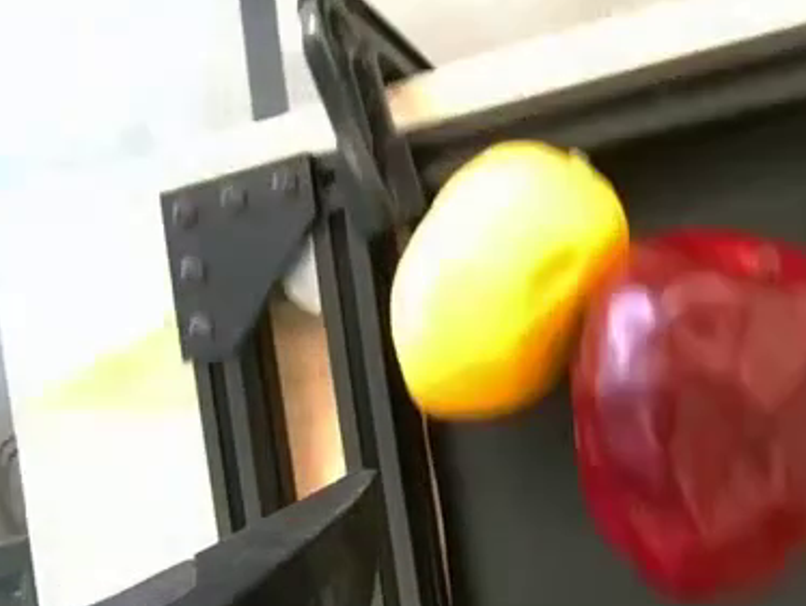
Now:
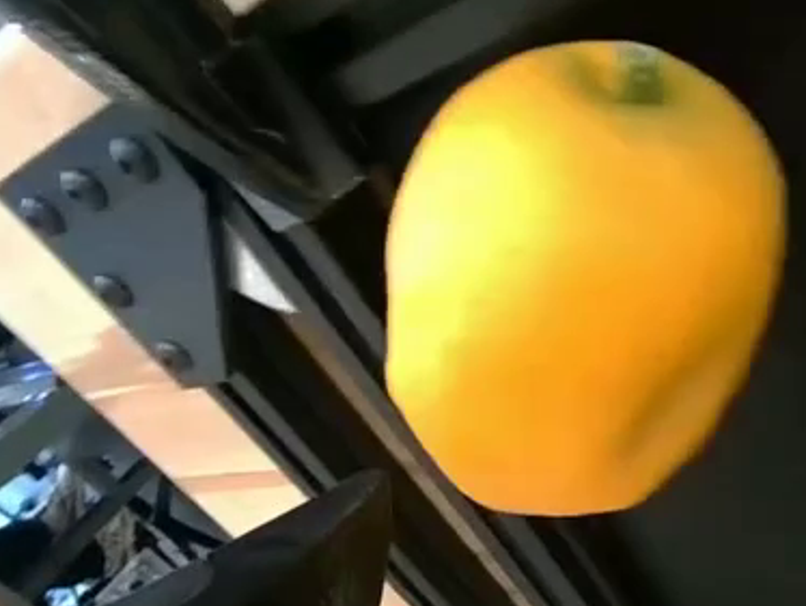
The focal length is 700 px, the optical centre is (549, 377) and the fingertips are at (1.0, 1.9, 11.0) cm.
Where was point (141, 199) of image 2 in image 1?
[270, 213]
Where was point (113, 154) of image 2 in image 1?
[273, 183]
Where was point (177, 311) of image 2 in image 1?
[231, 292]
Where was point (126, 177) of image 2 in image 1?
[272, 196]
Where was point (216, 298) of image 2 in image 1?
[268, 286]
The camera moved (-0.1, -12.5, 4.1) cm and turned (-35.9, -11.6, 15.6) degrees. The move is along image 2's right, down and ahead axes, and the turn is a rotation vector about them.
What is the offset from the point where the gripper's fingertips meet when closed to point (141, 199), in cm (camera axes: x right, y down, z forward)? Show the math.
In image 1: (270, 213)
Lens distortion: small
Corrected for the turn = (270, 213) rotated by (35.9, 11.6, -15.6) degrees = (235, -266)
Shift in y = -266 - 199 = -465 px
Pixels from centre = -266 - 377 = -643 px
Depth = (focal length * move down - pixels from centre * move ahead) / shift = (700 * (-12.5) - (-643) * 4.1) / (-465) = (-8750 - (-2636.3)) / (-465) = -6113.7 / (-465) = 13.1 cm
Right of the camera = (x - centre x) * depth / focal length = (141 - 549) * 13.1 / 700 = -7.6 cm
Down from the camera = (y - centre y) * depth / focal length = (199 - 377) * 13.1 / 700 = -3.3 cm
Offset = (right, down, depth) - fingertips = (-7.6, -3.3, 13.1) - (1.0, 1.9, 11.0) = (-8.6, -5.2, 2.1) cm
Would the fingertips close on that exact spot? no
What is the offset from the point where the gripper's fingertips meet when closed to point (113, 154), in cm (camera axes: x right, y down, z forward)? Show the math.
In image 1: (273, 183)
Lens distortion: small
Corrected for the turn = (273, 183) rotated by (35.9, 11.6, -15.6) degrees = (216, -319)
Shift in y = -319 - 154 = -473 px
Pixels from centre = -319 - 377 = -696 px
Depth = (focal length * move down - pixels from centre * move ahead) / shift = (700 * (-12.5) - (-696) * 4.1) / (-473) = (-8750 - (-2853.6)) / (-473) = -5896.4 / (-473) = 12.5 cm
Right of the camera = (x - centre x) * depth / focal length = (113 - 549) * 12.5 / 700 = -7.8 cm
Down from the camera = (y - centre y) * depth / focal length = (154 - 377) * 12.5 / 700 = -4.0 cm
Offset = (right, down, depth) - fingertips = (-7.8, -4.0, 12.5) - (1.0, 1.9, 11.0) = (-8.8, -5.9, 1.5) cm
Would the fingertips close on that exact spot? no
